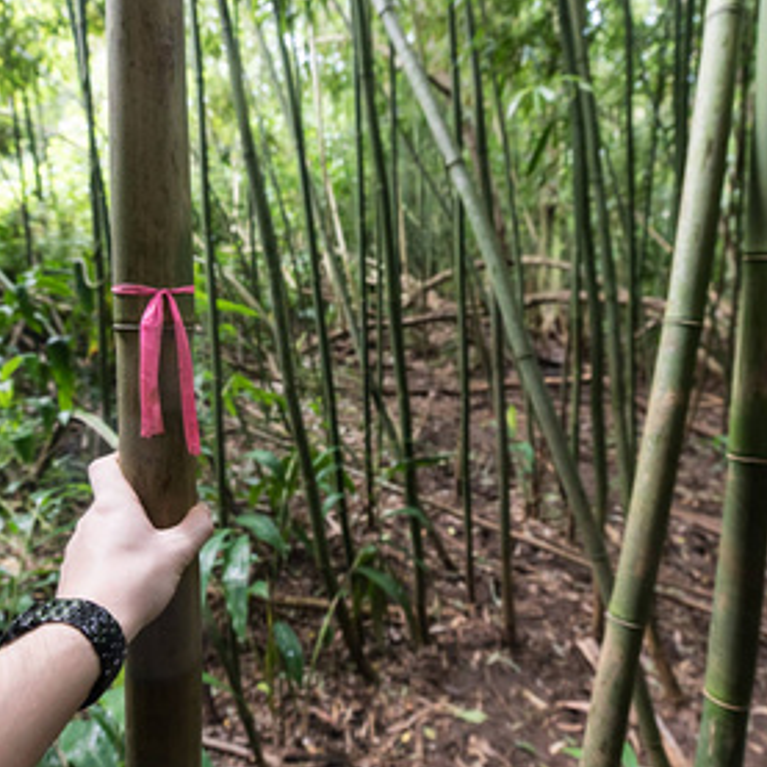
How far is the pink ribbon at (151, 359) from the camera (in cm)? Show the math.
Edges: (185, 285), (192, 456)
Actual span ≈ 17.2 cm
Apparent span = √((192 - 185)² + (456 - 285)²) = 171 px
Focal length ≈ 570 px
Depth = focal length · actual span / apparent span = 570 · 17.2 / 171 = 57.3 cm
